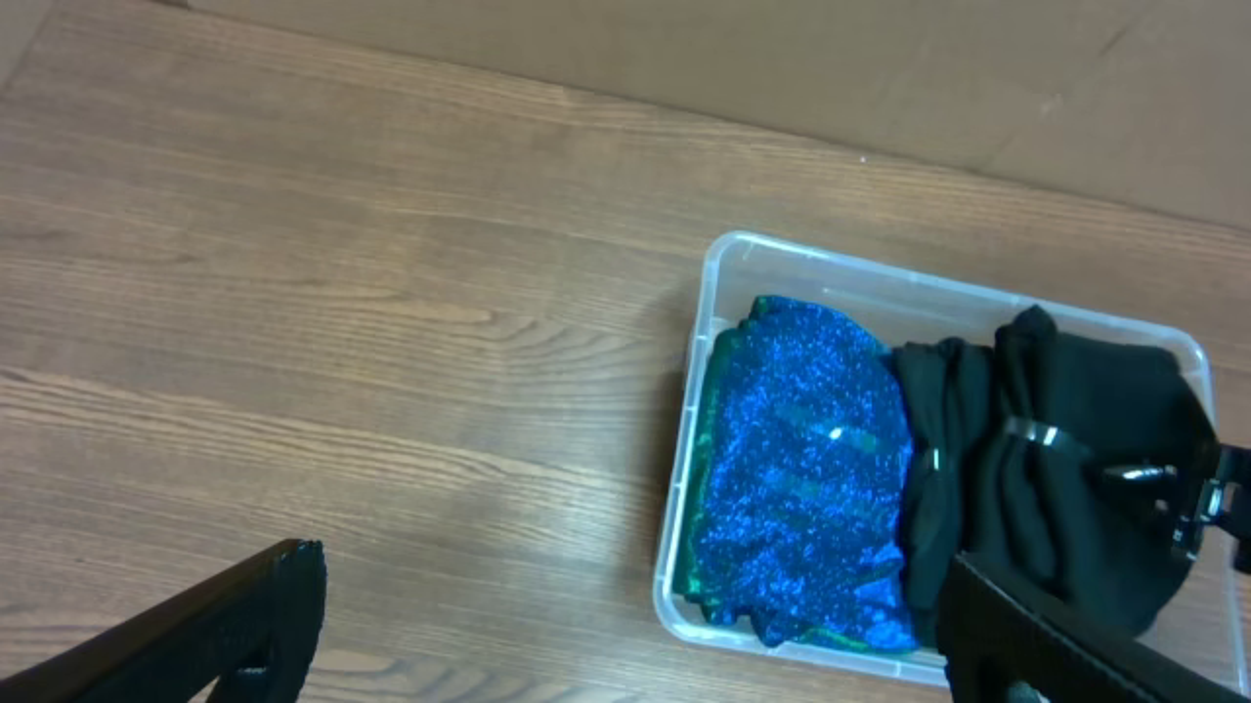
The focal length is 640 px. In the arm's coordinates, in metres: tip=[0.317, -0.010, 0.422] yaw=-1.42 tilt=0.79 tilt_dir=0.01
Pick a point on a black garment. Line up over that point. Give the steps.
Black garment: pixel (1019, 500)
Spot straight below the gripper: (547, 567)
Gap right in the picture ≈ 0.303 m
Gap up in the picture ≈ 0.046 m
Picture right, in the arm's axes = (cos(yaw), sin(yaw)) = (cos(-1.42), sin(-1.42)) = (0.150, -0.989)
Picture up, in the arm's axes = (-sin(yaw), cos(yaw)) = (0.989, 0.150)
Move = gap right × picture right + gap up × picture up = 0.303 × (0.150, -0.989) + 0.046 × (0.989, 0.150) = (0.091, -0.293) m
Target = tip + move = (0.317, -0.010) + (0.091, -0.293) = (0.408, -0.303) m
Distance to move = √(0.091² + (-0.293)²) = 0.307 m
Already lined up (within 0.02 m)? 0.307 ≥ 0.02, so no
